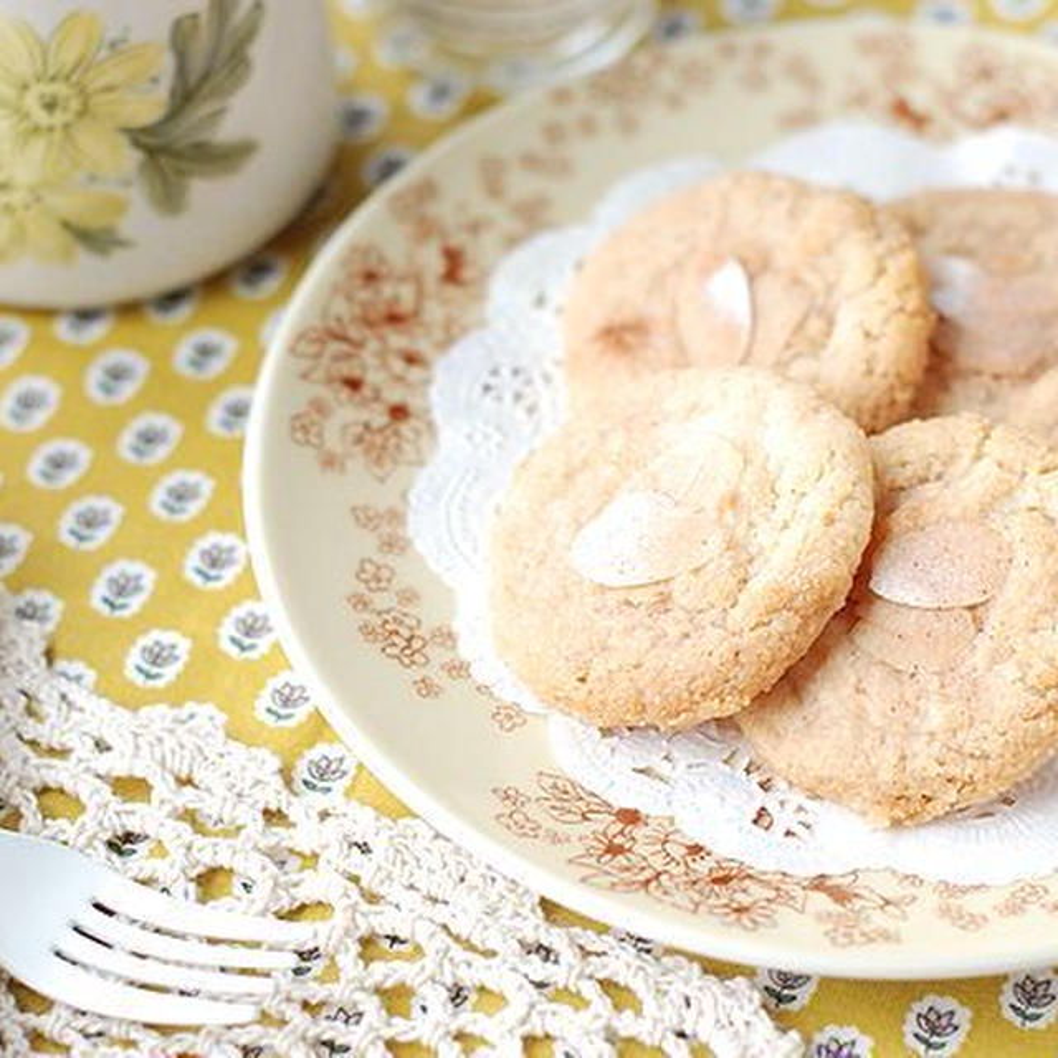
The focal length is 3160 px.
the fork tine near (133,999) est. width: 0.5 cm
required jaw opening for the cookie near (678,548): 6.8 cm
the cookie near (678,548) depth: 51.1 cm
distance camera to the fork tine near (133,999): 49.3 cm
